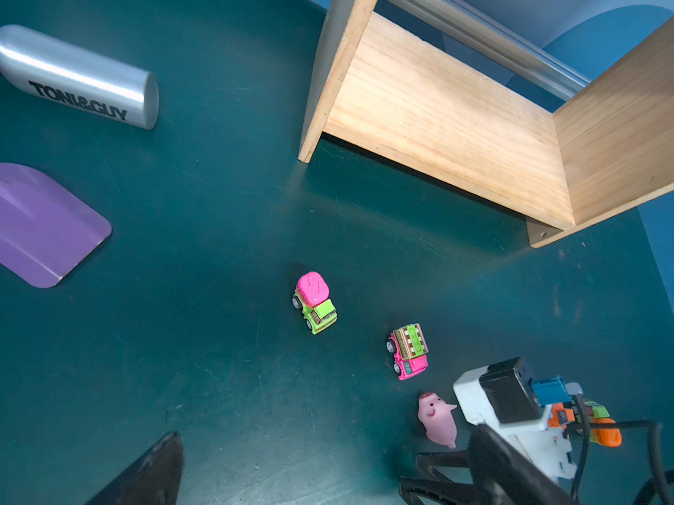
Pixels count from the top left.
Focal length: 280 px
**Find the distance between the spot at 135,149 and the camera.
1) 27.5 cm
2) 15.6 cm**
1)

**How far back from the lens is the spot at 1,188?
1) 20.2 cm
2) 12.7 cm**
1)

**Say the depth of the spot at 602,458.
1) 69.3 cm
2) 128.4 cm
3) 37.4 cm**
3)

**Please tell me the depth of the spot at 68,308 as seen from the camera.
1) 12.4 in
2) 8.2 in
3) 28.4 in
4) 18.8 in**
2)

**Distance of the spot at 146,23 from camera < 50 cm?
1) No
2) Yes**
2)

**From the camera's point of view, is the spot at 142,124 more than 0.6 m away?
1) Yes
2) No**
2)

